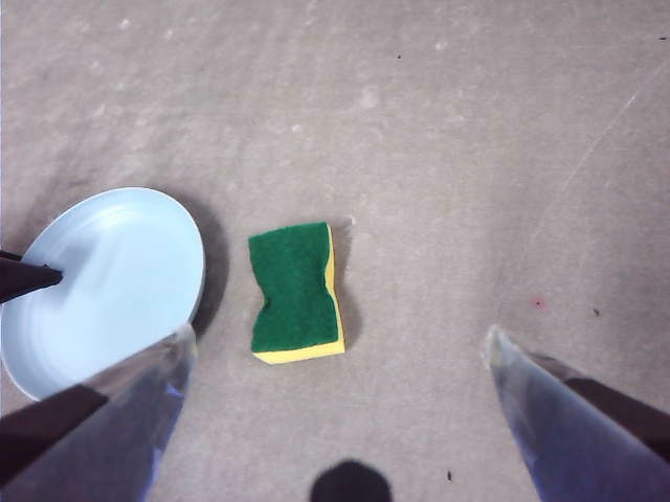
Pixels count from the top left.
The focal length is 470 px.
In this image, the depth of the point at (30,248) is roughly 44 cm.
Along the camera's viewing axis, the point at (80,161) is 52 cm out.
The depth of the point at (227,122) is 49 cm.
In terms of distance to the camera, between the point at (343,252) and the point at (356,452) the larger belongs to the point at (343,252).
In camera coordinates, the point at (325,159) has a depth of 44 cm.
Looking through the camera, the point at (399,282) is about 37 cm away.
